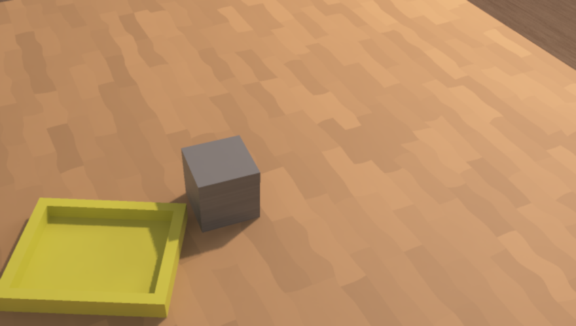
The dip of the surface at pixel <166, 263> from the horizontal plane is 0 degrees.
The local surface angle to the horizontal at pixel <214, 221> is 90 degrees.
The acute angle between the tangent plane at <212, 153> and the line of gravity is 90 degrees.
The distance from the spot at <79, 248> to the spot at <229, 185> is 11.4 cm.
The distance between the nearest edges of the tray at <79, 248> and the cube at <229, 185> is 0.5 cm.
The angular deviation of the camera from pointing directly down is 49 degrees.
